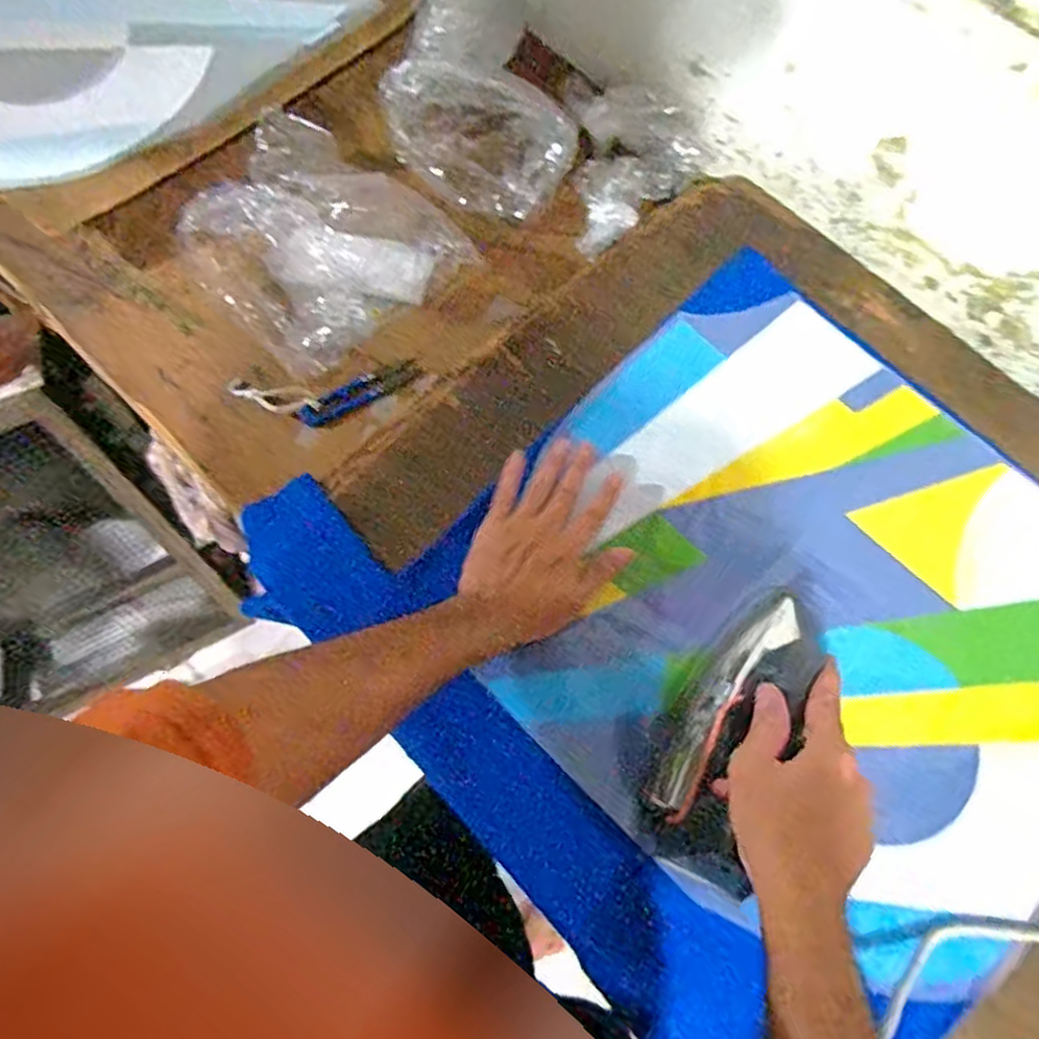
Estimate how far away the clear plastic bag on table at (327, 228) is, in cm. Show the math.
Endpoints: (261, 121), (436, 288)
Real size ≈ 22.3 cm
Size in the image = √((436 − 261)² + (288 − 121)²) = 242 px
Focal length ≈ 700 px
Depth = focal length × real size ÷ size in the image = 700 × 22.3 ÷ 242 = 64.5 cm
